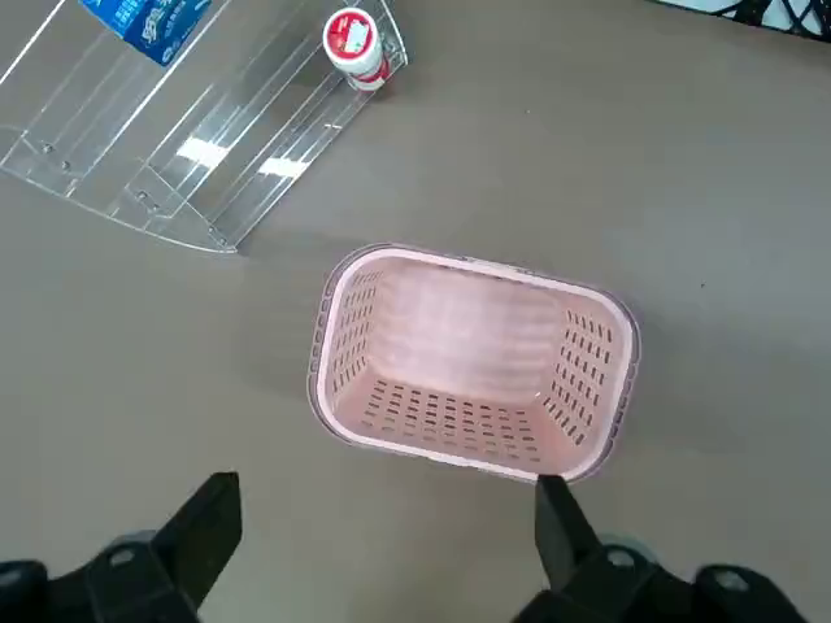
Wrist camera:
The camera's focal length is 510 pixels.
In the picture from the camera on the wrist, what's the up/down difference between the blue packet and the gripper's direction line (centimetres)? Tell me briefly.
24.2 centimetres up.
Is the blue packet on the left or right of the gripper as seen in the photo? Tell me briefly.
Left.
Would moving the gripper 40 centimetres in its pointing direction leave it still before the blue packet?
no
